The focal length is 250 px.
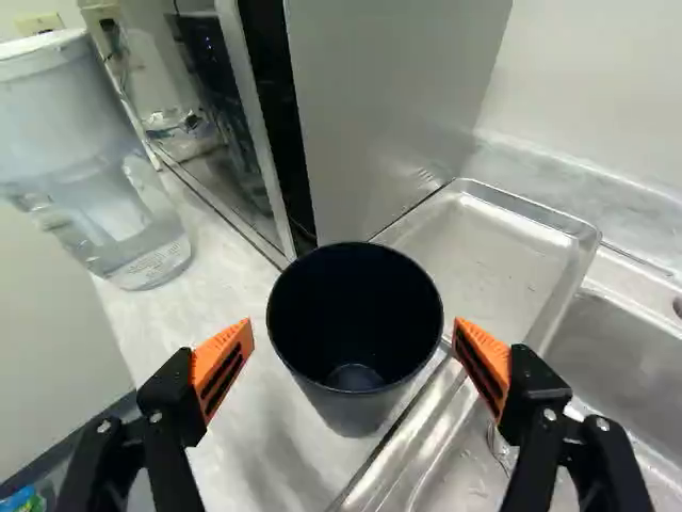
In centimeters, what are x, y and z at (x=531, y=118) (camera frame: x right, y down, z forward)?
(29.3, -23.9, 40.8)

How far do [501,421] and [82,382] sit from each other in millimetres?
1294

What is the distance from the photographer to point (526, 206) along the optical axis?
1.408ft

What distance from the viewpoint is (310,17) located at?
15.4 centimetres

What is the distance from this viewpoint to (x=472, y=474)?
0.372 m

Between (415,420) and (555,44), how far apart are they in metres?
0.519

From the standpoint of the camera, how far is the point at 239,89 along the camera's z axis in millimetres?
166

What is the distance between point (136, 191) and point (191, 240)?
0.515ft

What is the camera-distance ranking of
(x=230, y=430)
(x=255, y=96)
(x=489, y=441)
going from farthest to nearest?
(x=489, y=441)
(x=230, y=430)
(x=255, y=96)

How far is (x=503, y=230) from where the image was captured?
1.377ft

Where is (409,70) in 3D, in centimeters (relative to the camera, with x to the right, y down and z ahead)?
(5.6, -18.5, 24.0)

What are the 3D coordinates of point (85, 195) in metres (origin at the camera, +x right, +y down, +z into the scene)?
(-0.259, -0.069, 0.242)

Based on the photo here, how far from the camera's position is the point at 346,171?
251 mm

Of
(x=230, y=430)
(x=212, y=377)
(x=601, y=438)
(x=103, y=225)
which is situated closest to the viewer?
(x=601, y=438)

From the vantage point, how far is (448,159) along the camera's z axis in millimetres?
409

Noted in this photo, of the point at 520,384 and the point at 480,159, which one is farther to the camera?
the point at 480,159

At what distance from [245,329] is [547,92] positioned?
0.520 metres

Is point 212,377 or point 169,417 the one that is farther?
point 212,377

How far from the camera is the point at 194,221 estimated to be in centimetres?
44.3

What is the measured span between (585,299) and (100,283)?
2.209ft

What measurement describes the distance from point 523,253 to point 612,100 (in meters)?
0.233

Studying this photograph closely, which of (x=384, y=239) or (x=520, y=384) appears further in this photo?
(x=384, y=239)

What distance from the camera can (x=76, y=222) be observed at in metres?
0.254
